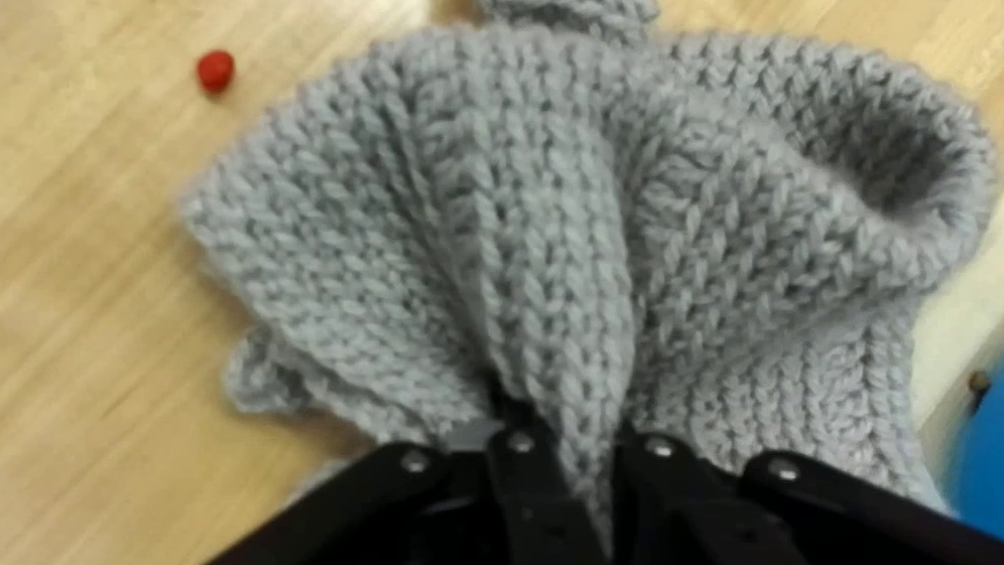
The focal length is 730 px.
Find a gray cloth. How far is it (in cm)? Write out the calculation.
Location: (368, 246)
Edges: (242, 139), (910, 350)
Apparent size = √((910 - 242)² + (350 - 139)²) = 701 px
Actual size ≈ 14.9 cm
Depth = focal length × actual size / apparent size = 730 × 14.9 / 701 = 15.5 cm
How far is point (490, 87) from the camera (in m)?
0.13
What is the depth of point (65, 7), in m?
0.14
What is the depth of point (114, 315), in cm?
14.8
